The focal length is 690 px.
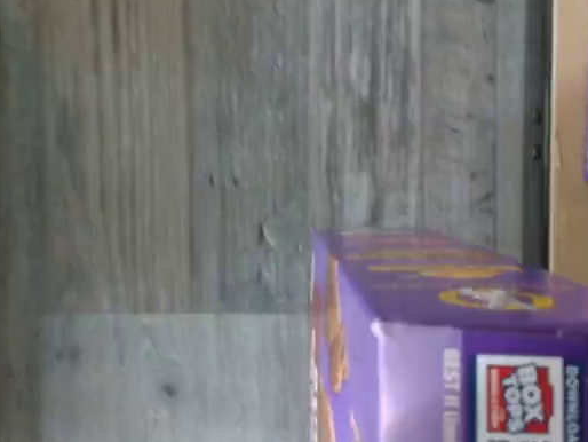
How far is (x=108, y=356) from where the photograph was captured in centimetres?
47.0

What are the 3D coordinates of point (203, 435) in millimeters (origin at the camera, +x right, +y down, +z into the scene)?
(-61, 145, 468)

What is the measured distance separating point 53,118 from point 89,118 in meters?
0.025

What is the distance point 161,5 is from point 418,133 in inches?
7.48

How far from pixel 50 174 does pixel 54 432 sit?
17.6cm

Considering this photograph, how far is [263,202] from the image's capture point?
0.460 metres

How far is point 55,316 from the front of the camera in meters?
0.472

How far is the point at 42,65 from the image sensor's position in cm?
46.7

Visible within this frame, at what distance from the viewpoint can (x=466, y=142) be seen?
1.478 feet

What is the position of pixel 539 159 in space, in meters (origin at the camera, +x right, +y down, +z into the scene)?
(0.157, -0.039, 0.444)

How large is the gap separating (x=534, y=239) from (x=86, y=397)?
317 mm

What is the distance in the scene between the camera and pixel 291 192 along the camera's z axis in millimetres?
458

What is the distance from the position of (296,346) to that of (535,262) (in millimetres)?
165

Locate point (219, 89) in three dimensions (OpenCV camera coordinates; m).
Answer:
(-0.050, -0.087, 0.460)

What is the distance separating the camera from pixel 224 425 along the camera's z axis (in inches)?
18.36

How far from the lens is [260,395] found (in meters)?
0.464

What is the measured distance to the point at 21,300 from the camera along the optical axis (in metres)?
0.473

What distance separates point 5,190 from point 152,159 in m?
0.104
